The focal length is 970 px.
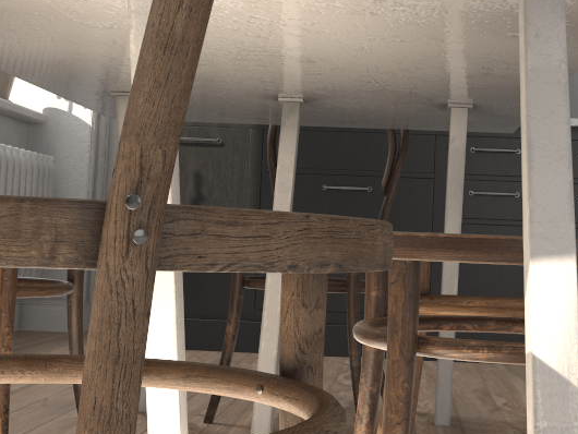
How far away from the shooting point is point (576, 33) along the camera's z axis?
135 centimetres

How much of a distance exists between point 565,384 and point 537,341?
37 mm

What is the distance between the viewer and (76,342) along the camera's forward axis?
77.0 inches

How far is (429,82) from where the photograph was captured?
72.0 inches

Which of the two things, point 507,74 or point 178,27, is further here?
point 507,74

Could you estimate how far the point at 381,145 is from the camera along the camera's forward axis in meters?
3.74

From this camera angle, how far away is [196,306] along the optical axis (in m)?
3.80

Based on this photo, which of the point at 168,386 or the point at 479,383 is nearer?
the point at 168,386

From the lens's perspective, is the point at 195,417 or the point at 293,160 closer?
the point at 293,160

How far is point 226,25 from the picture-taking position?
143 centimetres

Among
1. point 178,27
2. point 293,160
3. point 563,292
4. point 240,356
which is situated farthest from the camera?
point 240,356

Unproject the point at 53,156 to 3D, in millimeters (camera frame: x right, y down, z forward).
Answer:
(-1037, -271, 4375)

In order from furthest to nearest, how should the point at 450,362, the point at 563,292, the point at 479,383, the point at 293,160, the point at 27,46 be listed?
the point at 479,383 > the point at 450,362 > the point at 293,160 > the point at 27,46 > the point at 563,292

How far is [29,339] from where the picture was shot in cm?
398

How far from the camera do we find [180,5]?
39 cm

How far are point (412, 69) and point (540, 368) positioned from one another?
1055mm

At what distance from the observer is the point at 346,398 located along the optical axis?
274 centimetres

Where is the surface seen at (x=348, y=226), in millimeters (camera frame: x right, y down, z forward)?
(31, 5, 498)

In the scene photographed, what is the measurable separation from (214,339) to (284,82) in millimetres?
2015

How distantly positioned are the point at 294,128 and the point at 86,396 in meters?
1.74

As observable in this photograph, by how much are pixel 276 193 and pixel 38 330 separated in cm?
257

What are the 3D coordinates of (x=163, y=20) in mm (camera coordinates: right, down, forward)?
(-50, -78, 387)

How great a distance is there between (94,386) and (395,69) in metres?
1.38
